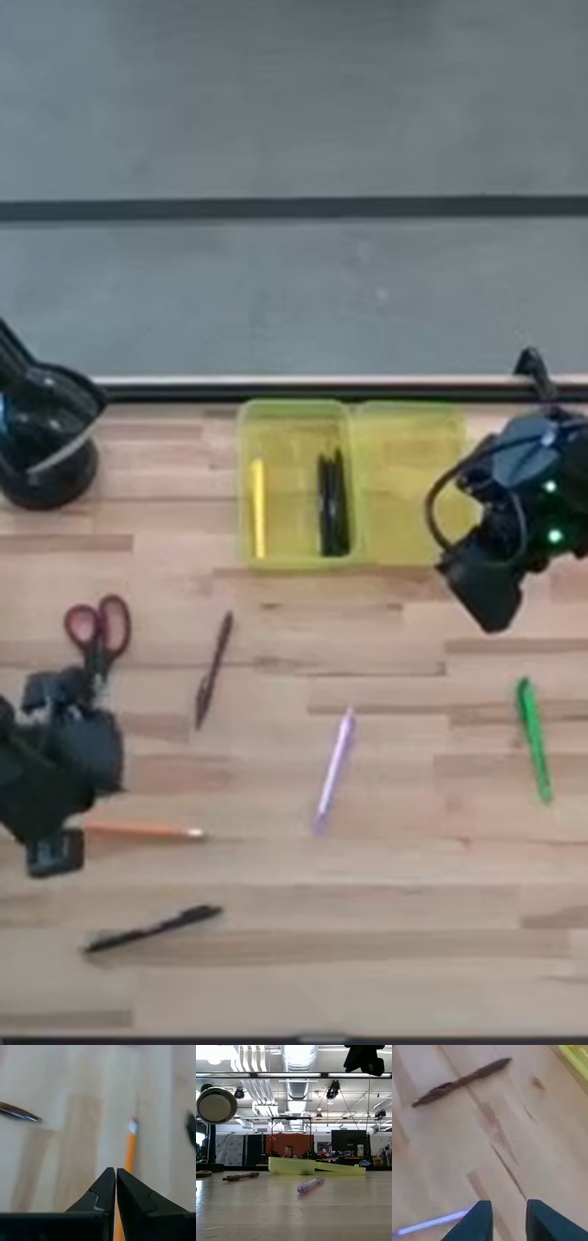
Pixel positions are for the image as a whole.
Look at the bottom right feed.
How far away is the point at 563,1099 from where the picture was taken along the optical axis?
1.233ft

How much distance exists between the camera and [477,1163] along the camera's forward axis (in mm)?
390

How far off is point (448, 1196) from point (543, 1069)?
18.6 cm

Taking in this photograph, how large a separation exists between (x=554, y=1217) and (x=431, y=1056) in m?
0.401

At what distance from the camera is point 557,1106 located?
1.233ft

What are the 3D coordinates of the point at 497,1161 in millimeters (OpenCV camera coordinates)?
(8, 21, 383)

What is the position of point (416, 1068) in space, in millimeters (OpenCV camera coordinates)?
(-101, -102, 459)

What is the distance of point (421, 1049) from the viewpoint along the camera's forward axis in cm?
46.5

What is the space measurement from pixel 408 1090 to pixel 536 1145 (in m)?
0.194

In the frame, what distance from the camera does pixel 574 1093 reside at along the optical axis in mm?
374

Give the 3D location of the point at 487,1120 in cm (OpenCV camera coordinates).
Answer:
(-0.3, -2.6, 40.1)

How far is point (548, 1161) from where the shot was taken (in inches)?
14.28

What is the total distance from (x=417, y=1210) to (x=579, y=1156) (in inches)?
7.87

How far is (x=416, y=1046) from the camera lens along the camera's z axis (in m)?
0.469

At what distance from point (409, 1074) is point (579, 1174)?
26.3cm

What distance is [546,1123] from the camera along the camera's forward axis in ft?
1.230

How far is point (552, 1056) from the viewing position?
394mm
